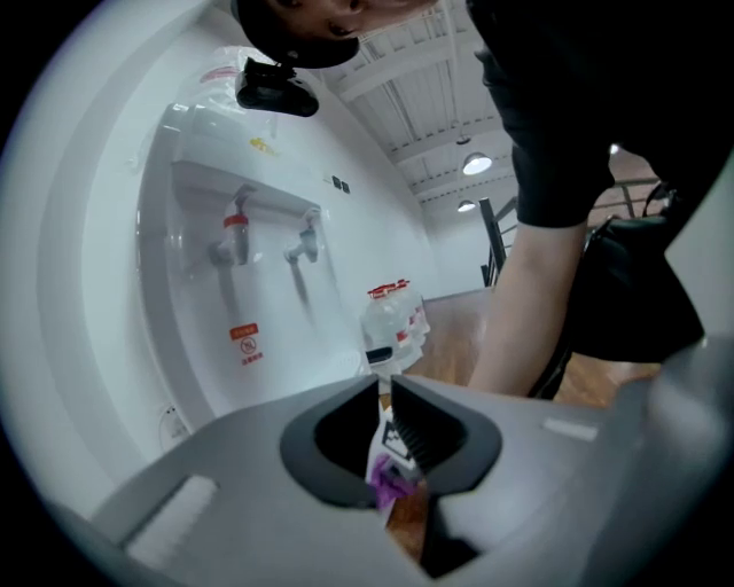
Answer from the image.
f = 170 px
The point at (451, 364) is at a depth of ninety-one centimetres.
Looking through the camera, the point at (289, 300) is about twenty-three centimetres away.
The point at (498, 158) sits three hundred thirteen centimetres from the camera.
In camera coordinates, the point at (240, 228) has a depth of thirteen centimetres.
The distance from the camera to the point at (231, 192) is sixteen centimetres.
